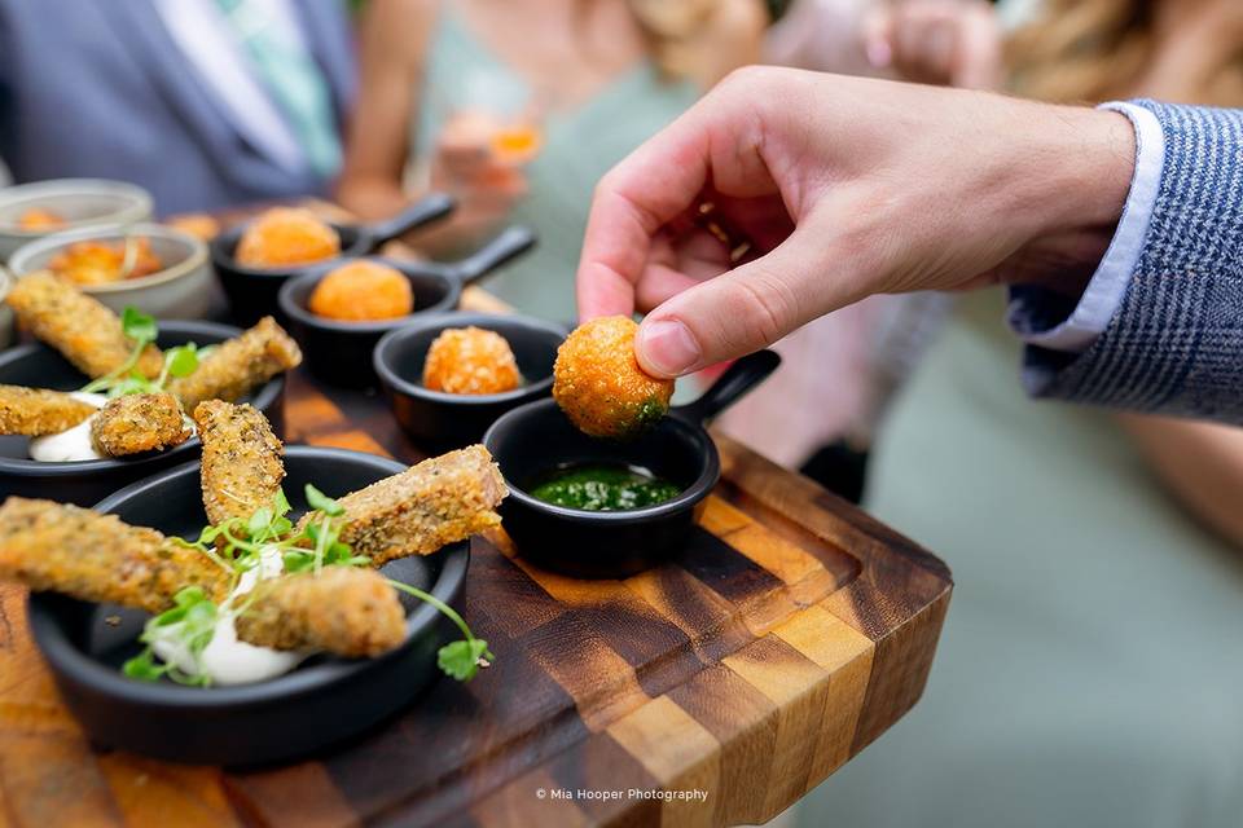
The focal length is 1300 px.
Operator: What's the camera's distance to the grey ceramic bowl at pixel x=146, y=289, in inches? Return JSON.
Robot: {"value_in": 22.4}
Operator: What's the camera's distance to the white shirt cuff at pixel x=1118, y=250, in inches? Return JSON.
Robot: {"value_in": 18.2}
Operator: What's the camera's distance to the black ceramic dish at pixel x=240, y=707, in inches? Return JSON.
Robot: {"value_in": 13.8}
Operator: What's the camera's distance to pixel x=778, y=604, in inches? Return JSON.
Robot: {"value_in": 17.6}
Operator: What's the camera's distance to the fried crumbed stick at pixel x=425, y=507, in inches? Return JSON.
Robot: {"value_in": 15.9}
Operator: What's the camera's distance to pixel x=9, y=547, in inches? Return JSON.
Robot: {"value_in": 14.1}
